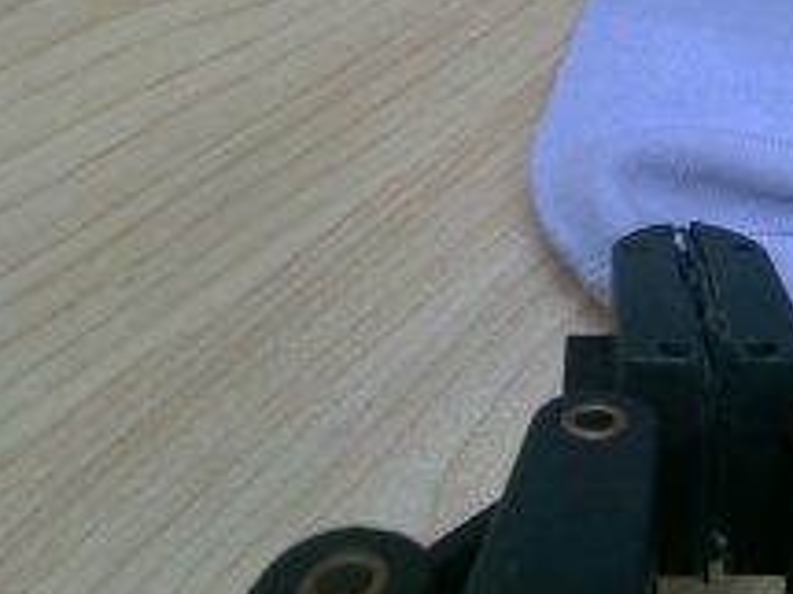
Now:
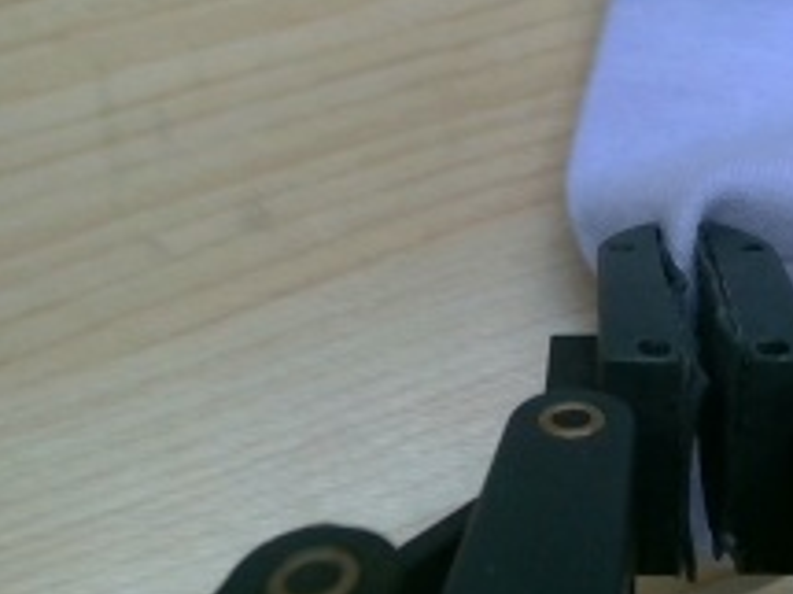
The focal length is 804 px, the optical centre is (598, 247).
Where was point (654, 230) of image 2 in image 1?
moved
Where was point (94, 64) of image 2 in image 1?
out of view
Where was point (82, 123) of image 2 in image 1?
out of view
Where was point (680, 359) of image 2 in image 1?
on the gripper
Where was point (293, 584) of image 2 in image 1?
on the gripper
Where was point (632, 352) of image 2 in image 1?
on the gripper
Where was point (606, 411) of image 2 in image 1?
on the gripper
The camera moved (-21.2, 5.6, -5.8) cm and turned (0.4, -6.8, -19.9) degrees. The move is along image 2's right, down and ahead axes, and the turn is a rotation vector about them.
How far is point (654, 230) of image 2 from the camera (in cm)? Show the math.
Same point in image 1: it moved, so can't triangulate
Depth: about 10.8 cm
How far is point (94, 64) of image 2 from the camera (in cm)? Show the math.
Same point in image 1: out of view, so can't triangulate
Depth: about 14.5 cm
